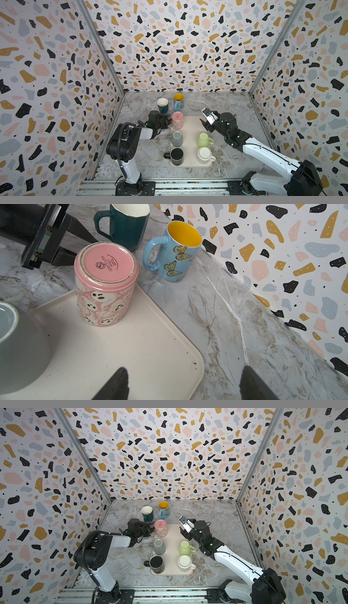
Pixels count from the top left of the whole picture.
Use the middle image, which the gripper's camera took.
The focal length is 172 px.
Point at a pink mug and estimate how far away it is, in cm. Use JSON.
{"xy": [105, 289], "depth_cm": 23.2}
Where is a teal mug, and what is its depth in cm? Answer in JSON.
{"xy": [127, 223], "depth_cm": 35.7}
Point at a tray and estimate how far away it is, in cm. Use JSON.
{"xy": [134, 365], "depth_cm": 28.9}
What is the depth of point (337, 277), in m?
0.41
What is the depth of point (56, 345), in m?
0.27
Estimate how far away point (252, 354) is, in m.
0.40
